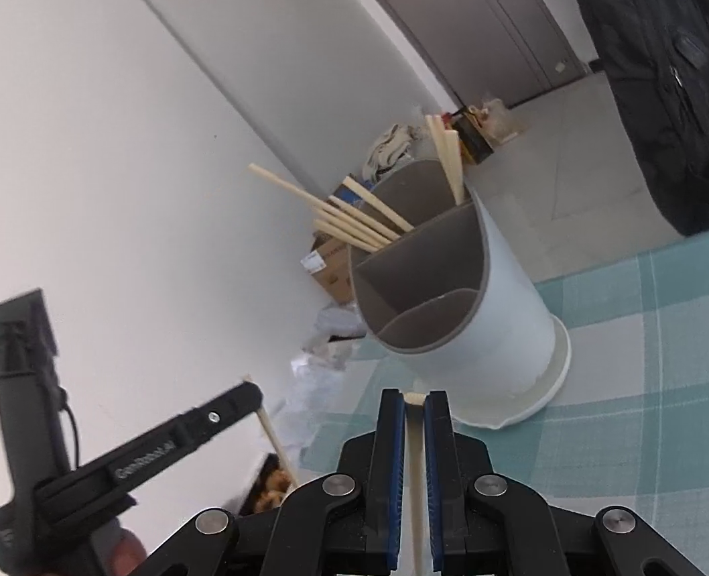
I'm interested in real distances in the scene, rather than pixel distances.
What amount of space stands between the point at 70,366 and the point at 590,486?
1.084m

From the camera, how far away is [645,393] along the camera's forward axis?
0.692 ft

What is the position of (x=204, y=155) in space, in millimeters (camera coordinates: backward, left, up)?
(-1240, 498, 424)

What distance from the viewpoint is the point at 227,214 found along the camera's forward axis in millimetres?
1259

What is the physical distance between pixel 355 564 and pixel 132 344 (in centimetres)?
109.6

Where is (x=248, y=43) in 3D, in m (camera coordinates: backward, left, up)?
(-1.471, 0.475, 1.005)

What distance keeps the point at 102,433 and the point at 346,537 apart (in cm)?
107.2

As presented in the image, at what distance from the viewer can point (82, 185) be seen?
949 mm

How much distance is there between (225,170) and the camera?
1.282m

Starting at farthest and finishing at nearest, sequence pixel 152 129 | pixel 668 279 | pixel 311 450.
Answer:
pixel 152 129
pixel 311 450
pixel 668 279

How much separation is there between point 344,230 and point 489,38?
2.368 metres

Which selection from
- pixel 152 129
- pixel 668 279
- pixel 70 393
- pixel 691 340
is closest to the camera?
pixel 691 340

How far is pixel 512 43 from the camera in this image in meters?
1.985

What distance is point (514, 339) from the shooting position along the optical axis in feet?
0.796

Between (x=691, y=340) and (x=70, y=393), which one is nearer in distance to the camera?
(x=691, y=340)

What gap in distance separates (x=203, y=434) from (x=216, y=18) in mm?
1742

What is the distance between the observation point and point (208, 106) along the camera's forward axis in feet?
4.185

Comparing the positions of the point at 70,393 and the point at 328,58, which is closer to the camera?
the point at 70,393

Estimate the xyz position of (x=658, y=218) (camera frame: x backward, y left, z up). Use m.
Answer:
(-0.825, -0.756, 0.181)

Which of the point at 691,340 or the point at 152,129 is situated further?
the point at 152,129

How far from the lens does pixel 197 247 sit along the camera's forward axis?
1171mm

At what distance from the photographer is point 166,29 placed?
1.186m

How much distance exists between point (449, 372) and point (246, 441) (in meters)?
1.043
